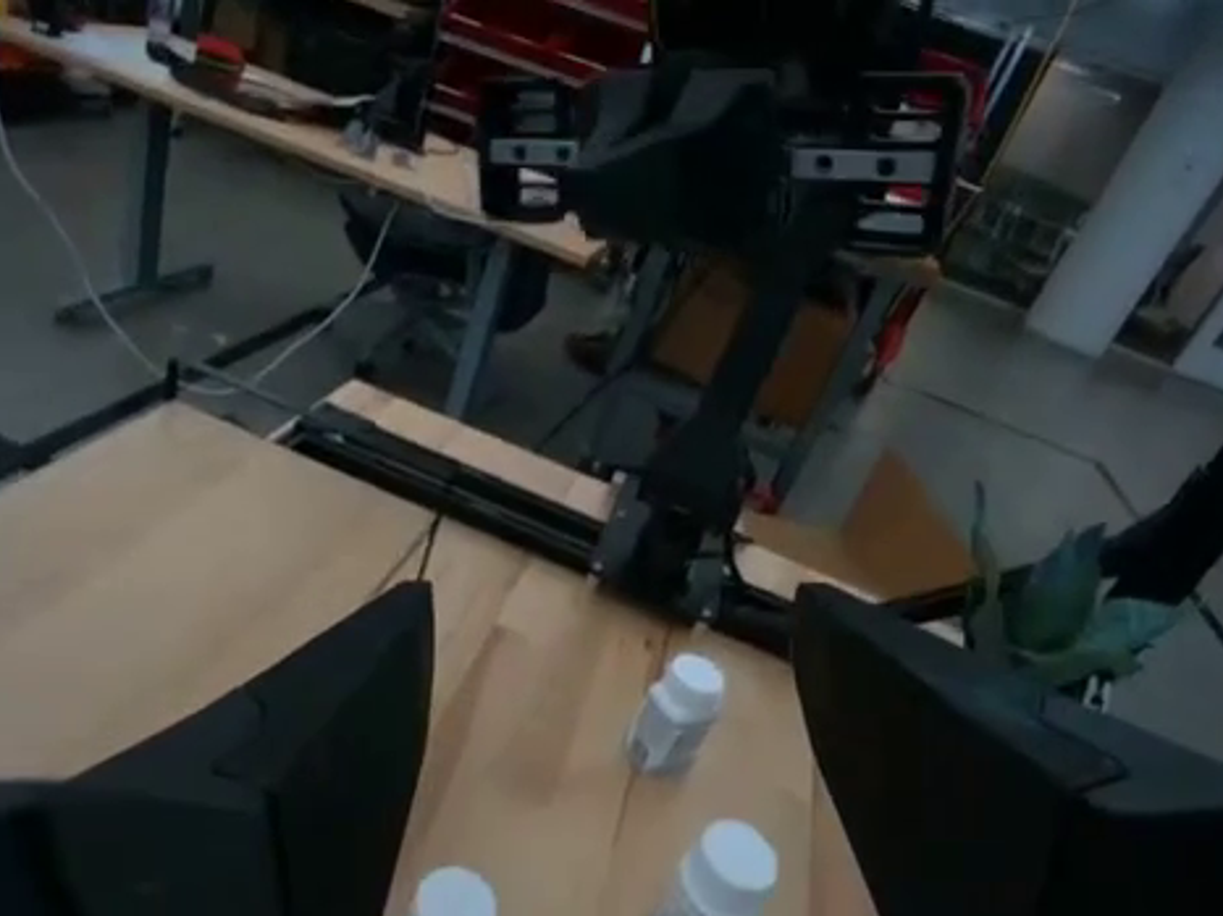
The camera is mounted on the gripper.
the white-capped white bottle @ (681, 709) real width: 4.7 centimetres.
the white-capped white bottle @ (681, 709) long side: 9.5 centimetres.
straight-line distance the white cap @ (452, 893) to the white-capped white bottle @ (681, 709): 23.2 centimetres.
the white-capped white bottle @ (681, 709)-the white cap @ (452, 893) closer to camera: The white cap.
